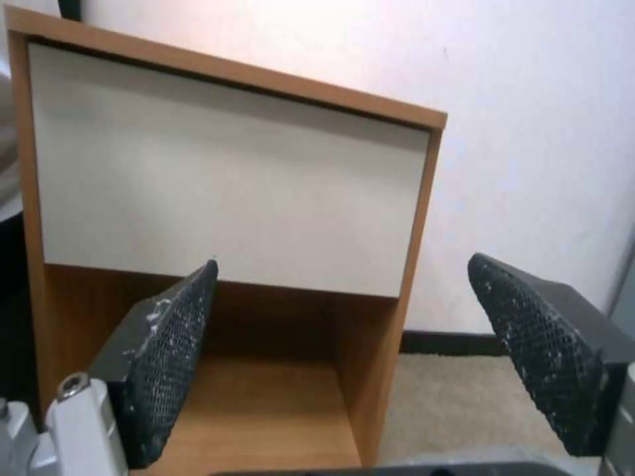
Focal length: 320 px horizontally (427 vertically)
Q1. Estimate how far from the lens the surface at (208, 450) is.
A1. 43.6 cm.

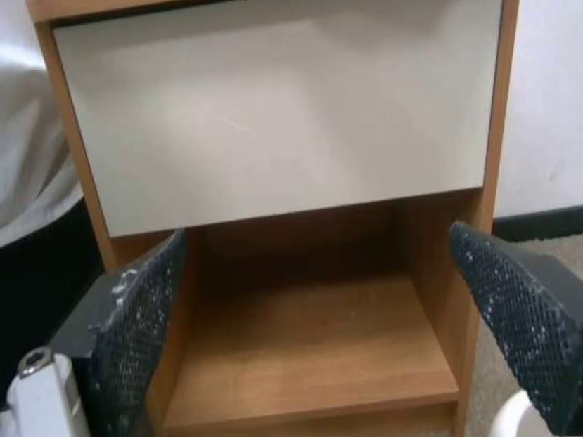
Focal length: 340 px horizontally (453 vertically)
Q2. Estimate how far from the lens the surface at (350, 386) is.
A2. 45.1 cm.

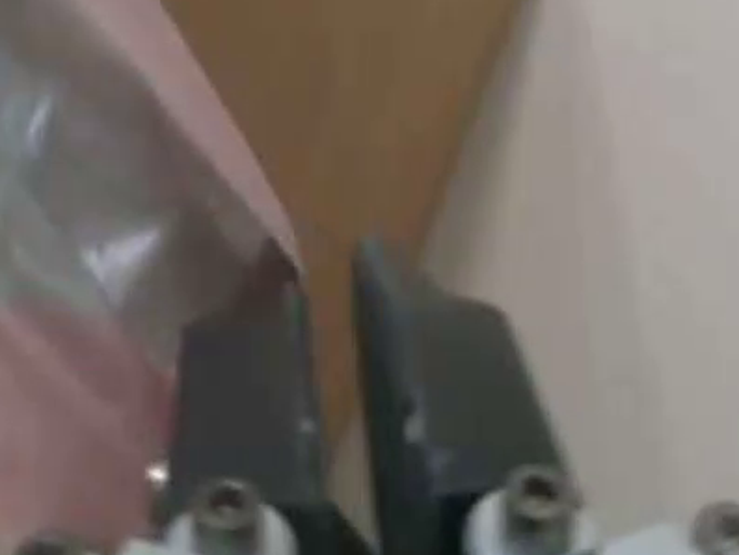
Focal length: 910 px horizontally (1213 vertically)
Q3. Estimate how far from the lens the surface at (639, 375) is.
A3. 60.1 cm.

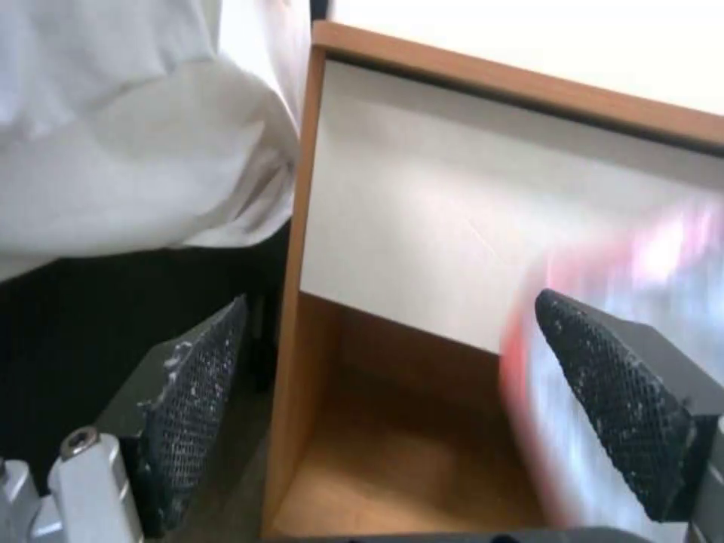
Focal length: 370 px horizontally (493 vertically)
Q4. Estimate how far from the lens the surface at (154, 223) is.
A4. 22.6 cm.

